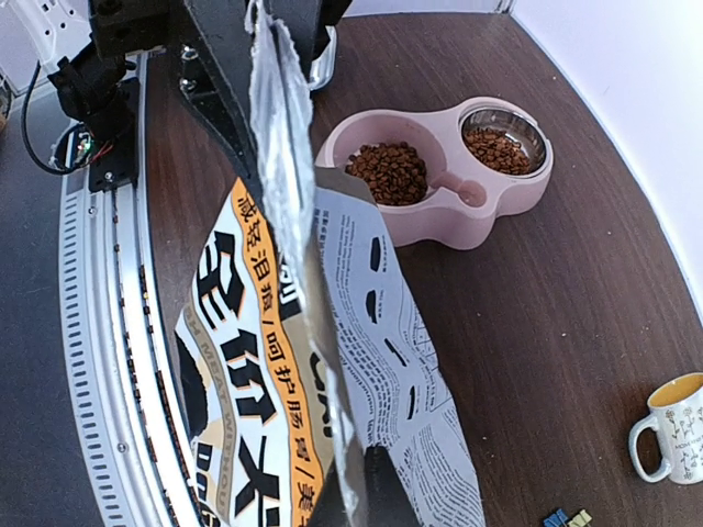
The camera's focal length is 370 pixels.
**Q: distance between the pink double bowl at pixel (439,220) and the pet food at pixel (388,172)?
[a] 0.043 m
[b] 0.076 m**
b

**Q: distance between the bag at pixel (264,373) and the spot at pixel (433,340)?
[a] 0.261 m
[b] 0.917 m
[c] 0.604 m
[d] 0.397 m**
a

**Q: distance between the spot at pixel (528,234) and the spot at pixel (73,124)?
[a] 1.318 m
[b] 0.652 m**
b

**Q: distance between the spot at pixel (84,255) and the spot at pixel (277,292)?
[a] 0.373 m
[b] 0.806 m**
a

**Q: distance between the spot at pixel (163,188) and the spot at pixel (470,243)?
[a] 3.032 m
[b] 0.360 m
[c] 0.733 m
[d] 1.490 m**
b

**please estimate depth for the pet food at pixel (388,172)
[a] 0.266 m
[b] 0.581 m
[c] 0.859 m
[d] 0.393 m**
d

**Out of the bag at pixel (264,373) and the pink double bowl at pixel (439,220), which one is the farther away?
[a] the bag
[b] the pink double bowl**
b

